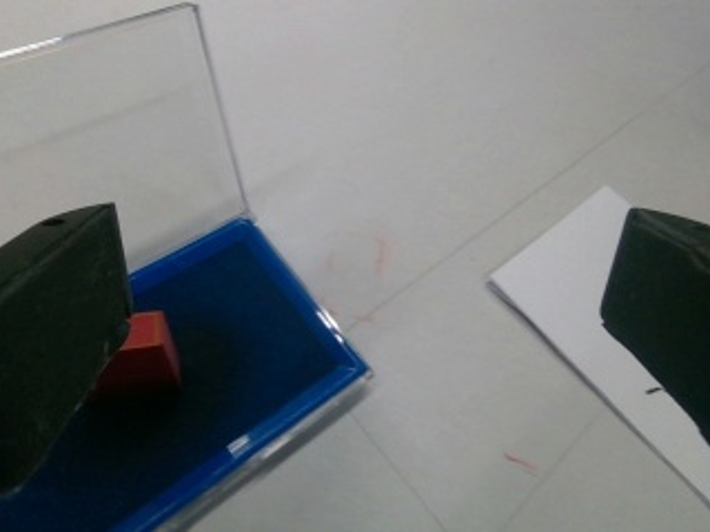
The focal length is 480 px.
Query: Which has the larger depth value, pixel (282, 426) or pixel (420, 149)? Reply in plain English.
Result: Of the pair pixel (282, 426) and pixel (420, 149), the one farther out is pixel (420, 149).
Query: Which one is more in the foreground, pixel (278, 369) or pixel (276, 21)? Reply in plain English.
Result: Between pixel (278, 369) and pixel (276, 21), the one that comes first in depth is pixel (278, 369).
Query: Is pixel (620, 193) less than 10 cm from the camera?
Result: no
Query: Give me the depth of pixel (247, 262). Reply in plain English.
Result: The estimated depth of pixel (247, 262) from the camera is 19.2 cm.
